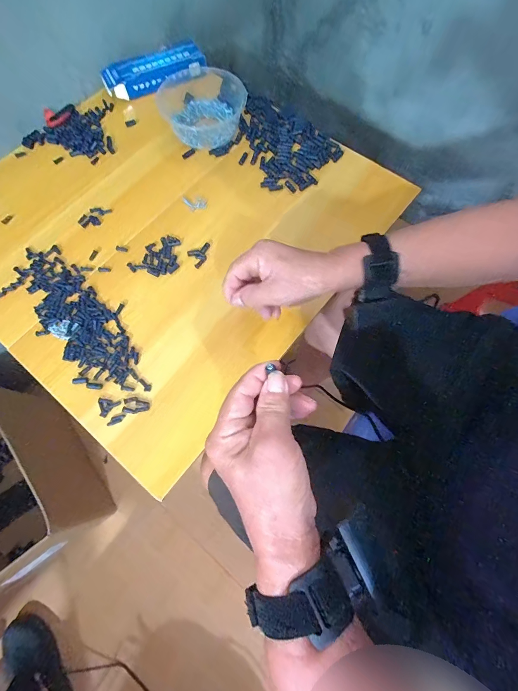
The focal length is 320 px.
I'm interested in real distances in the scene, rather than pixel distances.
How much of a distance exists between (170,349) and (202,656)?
0.806m

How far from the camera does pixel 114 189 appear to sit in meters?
0.516

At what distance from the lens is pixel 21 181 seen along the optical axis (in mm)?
524

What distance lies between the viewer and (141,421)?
0.403 metres

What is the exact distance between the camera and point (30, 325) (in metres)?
0.443

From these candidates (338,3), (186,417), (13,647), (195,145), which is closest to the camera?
(186,417)

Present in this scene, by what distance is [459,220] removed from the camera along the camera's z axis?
31.4cm

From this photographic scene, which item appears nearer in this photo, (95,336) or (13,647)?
(95,336)

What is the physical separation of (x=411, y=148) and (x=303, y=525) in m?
0.995

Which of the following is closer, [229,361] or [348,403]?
[229,361]

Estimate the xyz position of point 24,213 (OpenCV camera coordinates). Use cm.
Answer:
(-37.1, -20.9, 50.5)

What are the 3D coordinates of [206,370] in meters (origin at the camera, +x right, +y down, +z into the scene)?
(-0.070, 0.033, 0.428)

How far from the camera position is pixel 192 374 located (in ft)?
1.395

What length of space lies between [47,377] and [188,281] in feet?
0.743

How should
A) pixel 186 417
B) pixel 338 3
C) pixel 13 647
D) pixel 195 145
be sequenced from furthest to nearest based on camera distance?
pixel 13 647
pixel 338 3
pixel 195 145
pixel 186 417

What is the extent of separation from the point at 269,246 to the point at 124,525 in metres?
0.840

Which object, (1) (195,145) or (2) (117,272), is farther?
(1) (195,145)

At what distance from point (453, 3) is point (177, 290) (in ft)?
2.264

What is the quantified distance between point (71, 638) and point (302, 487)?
36.40 inches

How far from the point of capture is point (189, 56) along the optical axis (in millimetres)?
563

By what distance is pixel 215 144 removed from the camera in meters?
0.533

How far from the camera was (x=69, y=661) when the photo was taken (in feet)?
2.415

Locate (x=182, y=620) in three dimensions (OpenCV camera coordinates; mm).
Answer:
(-189, 679, 788)
